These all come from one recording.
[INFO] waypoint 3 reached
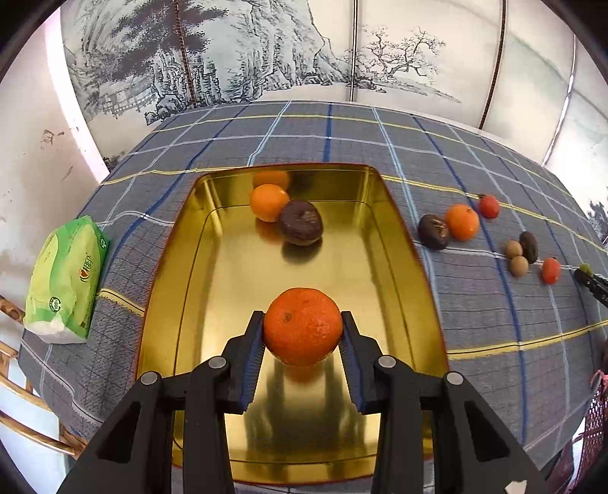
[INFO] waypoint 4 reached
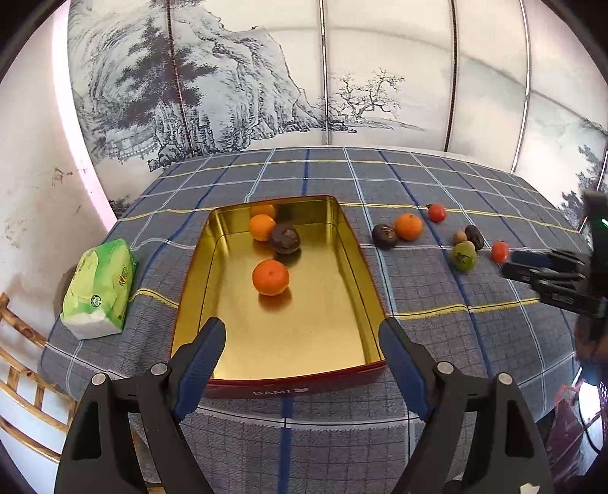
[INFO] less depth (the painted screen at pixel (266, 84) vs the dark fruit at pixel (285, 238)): dark fruit
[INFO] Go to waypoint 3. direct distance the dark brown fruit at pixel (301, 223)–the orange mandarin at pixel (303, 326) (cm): 11
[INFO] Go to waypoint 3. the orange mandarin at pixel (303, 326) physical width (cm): 4
